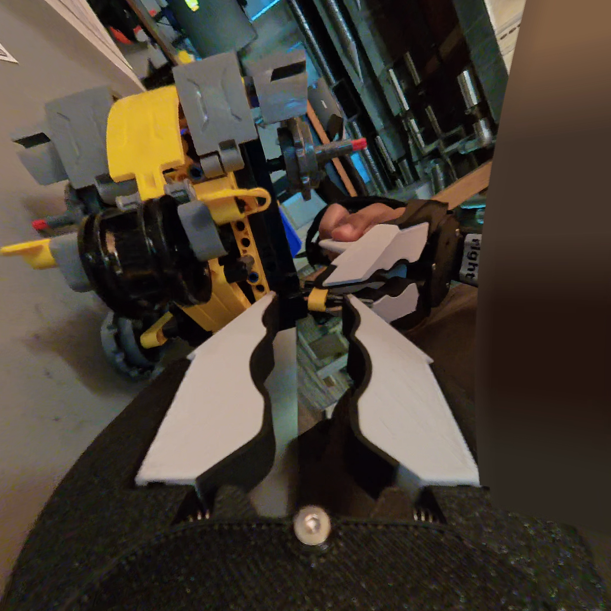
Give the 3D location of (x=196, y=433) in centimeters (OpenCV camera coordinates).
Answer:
(-2.5, 3.0, 7.1)

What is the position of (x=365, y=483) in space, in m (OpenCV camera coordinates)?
(0.015, 0.043, 0.072)

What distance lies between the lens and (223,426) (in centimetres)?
7.2

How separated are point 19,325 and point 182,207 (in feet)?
0.294

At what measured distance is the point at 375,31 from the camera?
410.5 cm

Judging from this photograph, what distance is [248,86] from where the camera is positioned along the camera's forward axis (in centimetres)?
12.8

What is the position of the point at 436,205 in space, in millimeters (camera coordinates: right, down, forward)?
(92, -68, 218)

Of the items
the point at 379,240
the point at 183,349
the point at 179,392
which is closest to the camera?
the point at 179,392

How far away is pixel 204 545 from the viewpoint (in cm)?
4.7

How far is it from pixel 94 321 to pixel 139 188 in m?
0.088

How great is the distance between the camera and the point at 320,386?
4.092 metres

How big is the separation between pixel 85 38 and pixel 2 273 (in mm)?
532

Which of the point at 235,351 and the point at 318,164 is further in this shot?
the point at 318,164

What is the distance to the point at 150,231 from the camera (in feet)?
0.318

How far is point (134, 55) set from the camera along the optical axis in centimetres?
266.0

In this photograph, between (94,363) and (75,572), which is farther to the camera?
(94,363)

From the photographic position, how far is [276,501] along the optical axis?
0.215 meters

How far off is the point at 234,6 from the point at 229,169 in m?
6.733

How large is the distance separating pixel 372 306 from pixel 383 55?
5.141 m

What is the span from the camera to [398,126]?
4901 millimetres

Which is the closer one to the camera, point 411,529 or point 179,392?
point 411,529

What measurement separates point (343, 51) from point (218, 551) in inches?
240.75

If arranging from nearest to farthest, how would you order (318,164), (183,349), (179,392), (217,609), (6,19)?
(217,609), (179,392), (318,164), (183,349), (6,19)
